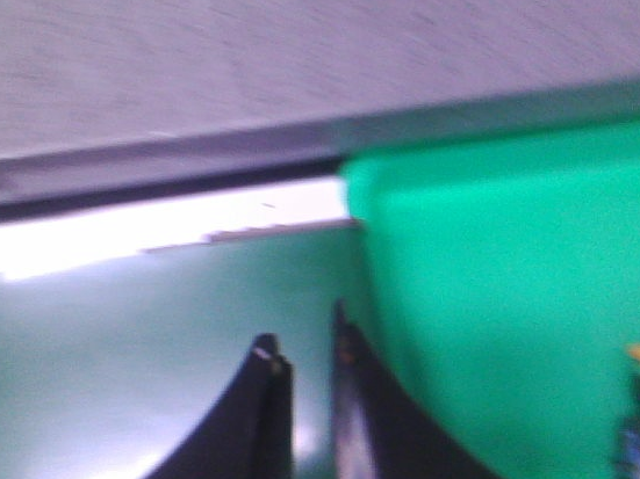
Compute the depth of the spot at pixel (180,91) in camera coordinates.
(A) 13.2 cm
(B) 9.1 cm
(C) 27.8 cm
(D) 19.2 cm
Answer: C
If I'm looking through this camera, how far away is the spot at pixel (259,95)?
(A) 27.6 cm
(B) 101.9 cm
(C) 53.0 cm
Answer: A
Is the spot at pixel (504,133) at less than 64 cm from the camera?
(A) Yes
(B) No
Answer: A
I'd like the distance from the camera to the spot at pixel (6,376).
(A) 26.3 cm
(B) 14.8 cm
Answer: A
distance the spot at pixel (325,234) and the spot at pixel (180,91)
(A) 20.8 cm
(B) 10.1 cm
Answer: B
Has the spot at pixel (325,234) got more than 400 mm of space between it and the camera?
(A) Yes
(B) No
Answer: B
